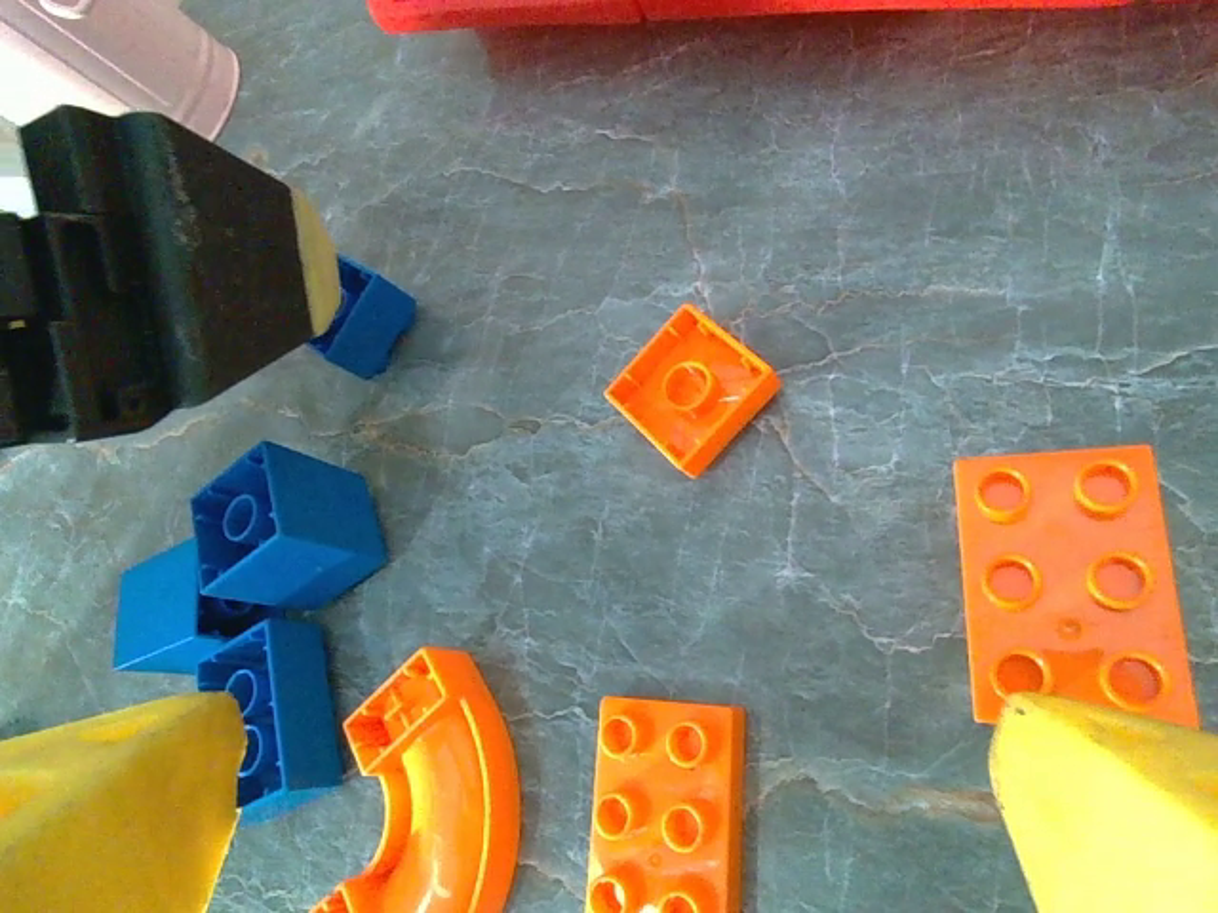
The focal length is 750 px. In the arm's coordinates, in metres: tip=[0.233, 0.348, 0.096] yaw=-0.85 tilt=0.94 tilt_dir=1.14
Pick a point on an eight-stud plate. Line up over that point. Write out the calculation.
Eight-stud plate: at (1062, 581)
Where the gripper would land: (798, 736)
Gap right in the picture ≈ 0.054 m
Gap up in the picture ≈ 0.024 m
Picture right, in the arm's axes = (cos(yaw), sin(yaw)) = (cos(-0.85), sin(-0.85)) = (0.660, -0.751)
Picture up, in the arm's axes = (-sin(yaw), cos(yaw)) = (0.751, 0.660)
Move = gap right × picture right + gap up × picture up = 0.054 × (0.660, -0.751) + 0.024 × (0.751, 0.660) = (0.054, -0.025) m
New position = tip + move = (0.233, 0.348) + (0.054, -0.025) = (0.287, 0.323) m
Length of the move = √(0.054² + (-0.025)²) = 0.060 m
Lined up to begin with (within 0.02 m)? 0.060 ≥ 0.02, so no
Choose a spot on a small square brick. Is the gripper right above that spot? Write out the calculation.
Small square brick: at (693, 388)
Where the gripper would land: (798, 736)
Gap right in the picture ≈ -0.016 m
Gap up in the picture ≈ 0.080 m
Picture right, in the arm's axes = (cos(yaw), sin(yaw)) = (cos(-0.85), sin(-0.85)) = (0.660, -0.751)
Picture up, in the arm's axes = (-sin(yaw), cos(yaw)) = (0.751, 0.660)
Move = gap right × picture right + gap up × picture up = -0.016 × (0.660, -0.751) + 0.080 × (0.751, 0.660) = (0.050, 0.065) m
New position = tip + move = (0.233, 0.348) + (0.050, 0.065) = (0.283, 0.413) m
Length of the move = √(0.050² + 0.065²) = 0.082 m
Lined up (within 0.02 m)? 0.082 ≥ 0.02, so no
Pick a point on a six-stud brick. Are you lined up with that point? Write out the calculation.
Six-stud brick: at (667, 790)
Where the gripper would land: (798, 736)
Gap right in the picture ≈ -0.026 m
Gap up in the picture ≈ -0.011 m
Picture right, in the arm's axes = (cos(yaw), sin(yaw)) = (cos(-0.85), sin(-0.85)) = (0.660, -0.751)
Picture up, in the arm's axes = (-sin(yaw), cos(yaw)) = (0.751, 0.660)
Move = gap right × picture right + gap up × picture up = -0.026 × (0.660, -0.751) + (-0.011) × (0.751, 0.660) = (-0.025, 0.012) m
New position = tip + move = (0.233, 0.348) + (-0.025, 0.012) = (0.208, 0.360) m
Length of the move = √((-0.025)² + 0.012²) = 0.028 m
Lined up (within 0.02 m)? 0.028 ≥ 0.02, so no
